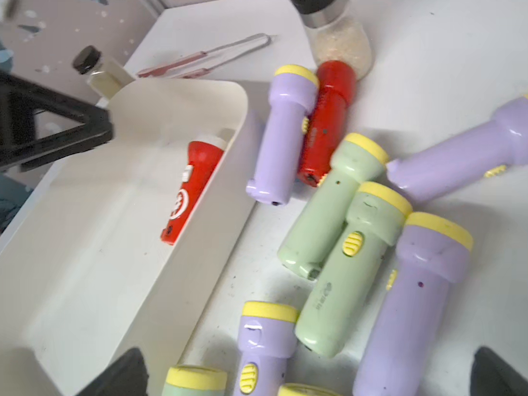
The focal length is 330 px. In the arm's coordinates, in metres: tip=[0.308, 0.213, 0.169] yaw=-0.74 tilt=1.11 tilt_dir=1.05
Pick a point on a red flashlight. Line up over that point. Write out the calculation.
Red flashlight: pixel (335, 73)
Spot straight below the gripper: (393, 392)
Offset right in the picture: about -0.021 m
Offset up in the picture: about 0.259 m
Picture right, in the arm's axes = (cos(yaw), sin(yaw)) = (cos(-0.74), sin(-0.74)) = (0.738, -0.674)
Picture up, in the arm's axes = (-sin(yaw), cos(yaw)) = (0.674, 0.738)
Move = offset right * picture right + offset up * picture up = -0.021 * (0.738, -0.674) + 0.259 * (0.674, 0.738) = (0.159, 0.205) m
New position = tip + move = (0.308, 0.213) + (0.159, 0.205) = (0.467, 0.418) m
Distance to move = sqrt(0.159^2 + 0.205^2) = 0.259 m
Lined up before the move (within 0.02 m)? 0.259 >= 0.02, so no
